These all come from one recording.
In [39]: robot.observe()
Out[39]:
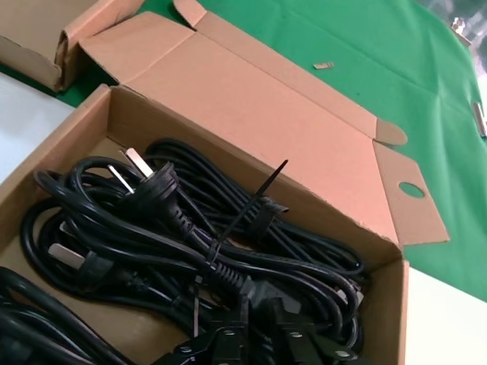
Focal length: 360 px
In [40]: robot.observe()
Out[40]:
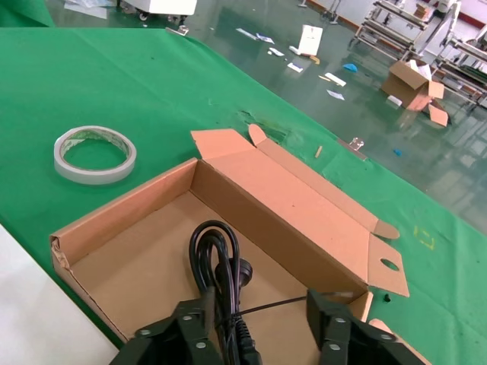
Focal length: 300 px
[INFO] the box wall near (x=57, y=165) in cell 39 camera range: 0.22 m
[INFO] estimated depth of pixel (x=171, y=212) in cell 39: 0.20 m
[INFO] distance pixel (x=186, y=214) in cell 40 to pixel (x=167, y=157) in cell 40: 0.10 m
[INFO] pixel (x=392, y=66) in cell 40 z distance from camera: 3.77 m
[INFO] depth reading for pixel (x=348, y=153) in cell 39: 0.35 m
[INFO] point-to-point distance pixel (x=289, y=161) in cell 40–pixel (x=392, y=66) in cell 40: 3.99 m
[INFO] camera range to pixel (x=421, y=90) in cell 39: 0.53 m
